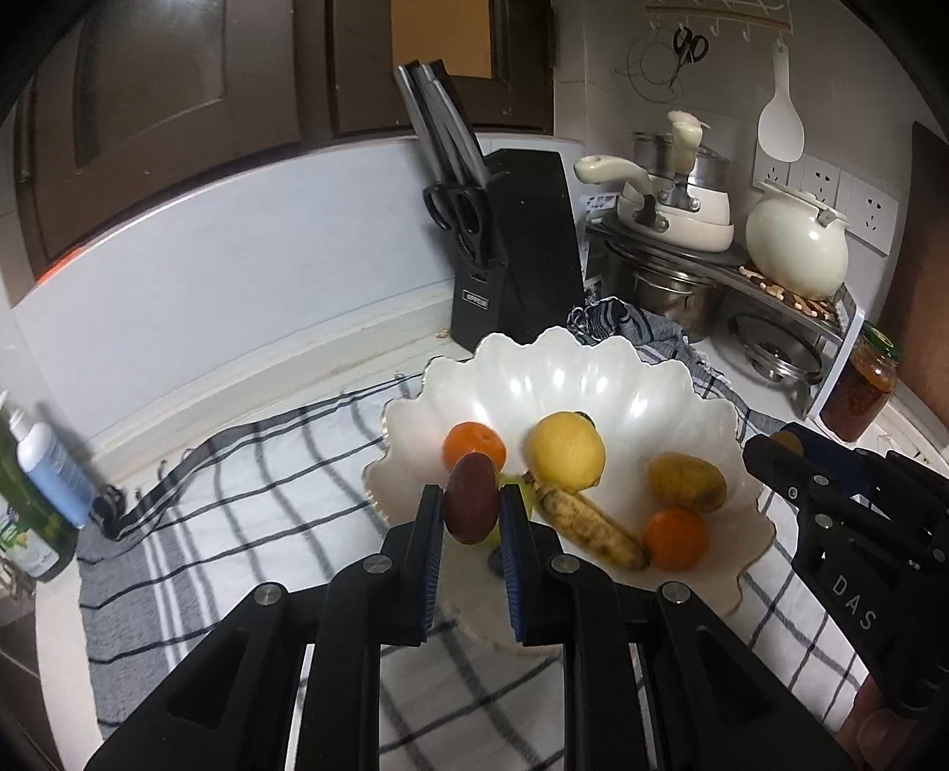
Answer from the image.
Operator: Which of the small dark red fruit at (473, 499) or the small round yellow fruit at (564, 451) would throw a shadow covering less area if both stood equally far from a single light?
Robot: the small dark red fruit
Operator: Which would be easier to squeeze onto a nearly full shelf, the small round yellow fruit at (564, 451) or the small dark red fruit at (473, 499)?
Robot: the small dark red fruit
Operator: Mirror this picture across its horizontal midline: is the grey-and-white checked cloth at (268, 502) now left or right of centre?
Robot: left
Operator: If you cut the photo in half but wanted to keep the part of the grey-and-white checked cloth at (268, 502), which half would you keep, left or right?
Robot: left
